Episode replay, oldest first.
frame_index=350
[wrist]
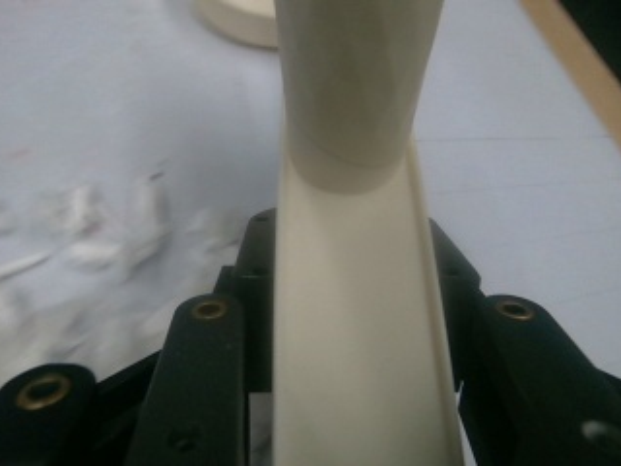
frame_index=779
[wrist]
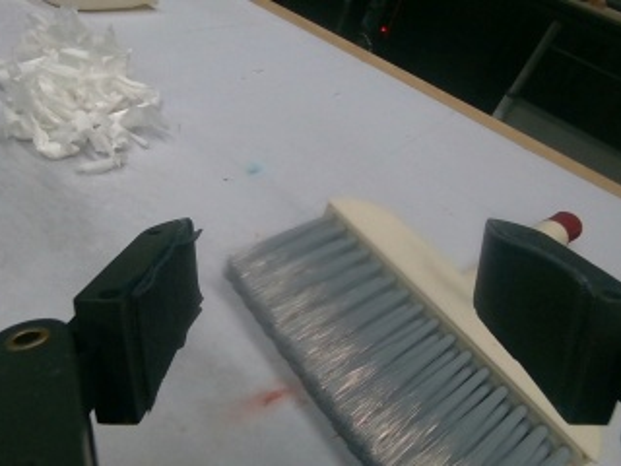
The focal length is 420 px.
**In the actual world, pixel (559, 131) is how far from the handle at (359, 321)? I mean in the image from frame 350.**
~24.2 centimeters

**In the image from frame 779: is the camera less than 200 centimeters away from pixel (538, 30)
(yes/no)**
yes

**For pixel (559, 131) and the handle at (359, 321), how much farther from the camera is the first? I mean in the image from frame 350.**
~18.1 centimeters

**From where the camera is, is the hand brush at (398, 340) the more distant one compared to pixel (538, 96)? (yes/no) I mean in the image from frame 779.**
no

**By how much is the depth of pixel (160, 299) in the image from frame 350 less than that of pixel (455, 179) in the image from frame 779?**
20.4 centimeters

